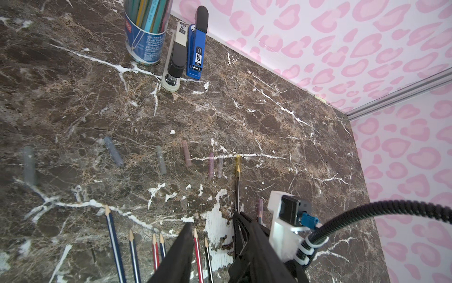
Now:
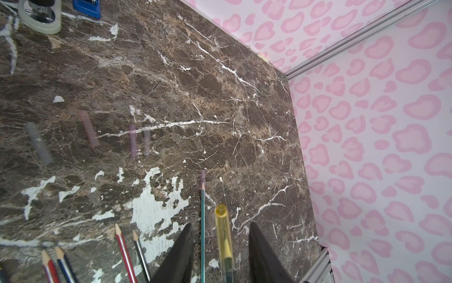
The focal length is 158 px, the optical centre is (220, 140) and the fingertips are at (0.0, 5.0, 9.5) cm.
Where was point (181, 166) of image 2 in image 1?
[243, 192]
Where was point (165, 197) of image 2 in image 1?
[229, 216]
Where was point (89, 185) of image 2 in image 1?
[182, 193]
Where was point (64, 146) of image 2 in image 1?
[172, 163]
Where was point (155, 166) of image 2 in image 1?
[224, 188]
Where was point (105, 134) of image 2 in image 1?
[194, 158]
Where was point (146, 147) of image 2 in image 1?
[219, 171]
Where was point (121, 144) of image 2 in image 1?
[203, 166]
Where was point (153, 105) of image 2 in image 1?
[226, 138]
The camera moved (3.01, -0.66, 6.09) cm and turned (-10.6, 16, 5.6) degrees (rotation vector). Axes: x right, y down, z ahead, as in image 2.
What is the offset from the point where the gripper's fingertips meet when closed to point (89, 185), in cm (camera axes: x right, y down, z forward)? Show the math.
Match in image 1: (182, 193)
Lens distortion: small
Without the rotation = (182, 193) rotated by (10.6, -16, -5.6) degrees = (138, 172)
Shift in x = 138 − 89 = 49 px
Pixels from centre = 138 − 220 = -82 px
Depth = (focal length × move right − pixels from centre × move ahead) ÷ shift = (158 × 3.01 − (-82) × 6.09) ÷ 49 = (475.58 − (-499.38)) ÷ 49 = 974.96 ÷ 49 = 19.9 cm
Right of the camera ≈ -16.5 cm
Down from the camera ≈ 5.2 cm
From the fingertips = (right, down, depth) − fingertips = (-16.5, 5.2, 19.9) − (0.0, 5.0, 9.5) = (-16.5, 0.2, 10.4) cm
Between the fingers? no
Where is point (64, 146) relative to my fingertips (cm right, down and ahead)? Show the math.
Match in image 1: (172, 163)
Lens distortion: small
Without the rotation = (172, 163) rotated by (10.6, -16, -5.6) degrees = (120, 142)
Shift in x = 120 − 64 = 56 px
Pixels from centre = 120 − 220 = -100 px
Depth = (focal length × move right − pixels from centre × move ahead) ÷ shift = (158 × 3.01 − (-100) × 6.09) ÷ 56 = (475.58 − (-609)) ÷ 56 = 1084.58 ÷ 56 = 19.4 cm
Right of the camera = (x − centre x) × depth ÷ focal length = (64 − 220) × 19.4 ÷ 158 = -19.2 cm
Down from the camera = (y − centre y) × depth ÷ focal length = (146 − 140) × 19.4 ÷ 158 = 0.7 cm
From the fingertips = (right, down, depth) − fingertips = (-19.2, 0.7, 19.4) − (0.0, 5.0, 9.5) = (-19.2, -4.3, 9.9) cm
Between the fingers? no
